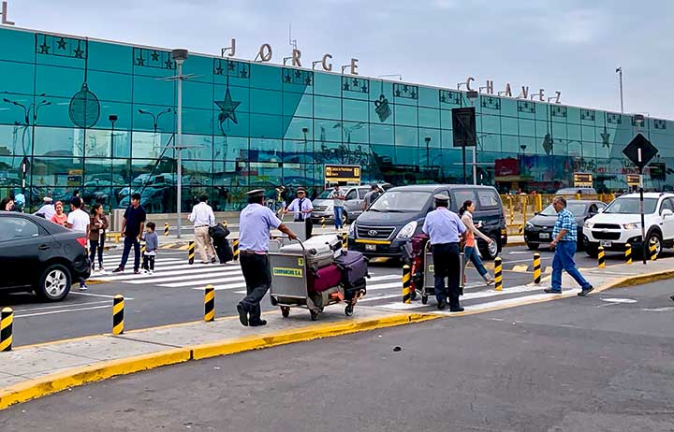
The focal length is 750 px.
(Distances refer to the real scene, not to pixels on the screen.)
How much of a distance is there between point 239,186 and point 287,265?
38.9m

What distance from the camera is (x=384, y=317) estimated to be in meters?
10.5

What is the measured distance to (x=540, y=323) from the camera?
35.1ft

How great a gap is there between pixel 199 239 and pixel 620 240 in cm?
1153

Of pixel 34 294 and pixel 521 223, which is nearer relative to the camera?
pixel 34 294

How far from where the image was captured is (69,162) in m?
40.7

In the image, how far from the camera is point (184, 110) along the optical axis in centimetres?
4534

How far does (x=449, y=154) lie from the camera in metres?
61.9

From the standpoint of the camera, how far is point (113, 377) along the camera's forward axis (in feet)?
24.4

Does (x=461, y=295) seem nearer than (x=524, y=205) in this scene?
Yes

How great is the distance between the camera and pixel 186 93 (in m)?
45.5

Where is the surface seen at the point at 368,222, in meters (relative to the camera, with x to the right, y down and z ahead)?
(0.76, 0.15, 18.22)

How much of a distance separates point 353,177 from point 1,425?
42.6m

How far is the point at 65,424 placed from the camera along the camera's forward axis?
5.89 metres

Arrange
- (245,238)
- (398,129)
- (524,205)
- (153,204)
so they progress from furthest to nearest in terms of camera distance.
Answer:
1. (398,129)
2. (153,204)
3. (524,205)
4. (245,238)

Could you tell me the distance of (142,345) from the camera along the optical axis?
8539mm

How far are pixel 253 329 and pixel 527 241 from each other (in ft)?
53.8

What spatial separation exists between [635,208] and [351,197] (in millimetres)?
16265

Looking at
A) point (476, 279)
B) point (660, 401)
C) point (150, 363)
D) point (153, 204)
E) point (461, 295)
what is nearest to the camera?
point (660, 401)

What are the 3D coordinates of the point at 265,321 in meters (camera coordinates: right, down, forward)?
(-0.96, 1.41, 10.02)

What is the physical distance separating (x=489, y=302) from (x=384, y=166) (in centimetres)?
4455

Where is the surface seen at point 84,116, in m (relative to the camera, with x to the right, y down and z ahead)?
(-13.86, -5.48, 41.16)

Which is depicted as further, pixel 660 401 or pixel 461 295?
pixel 461 295
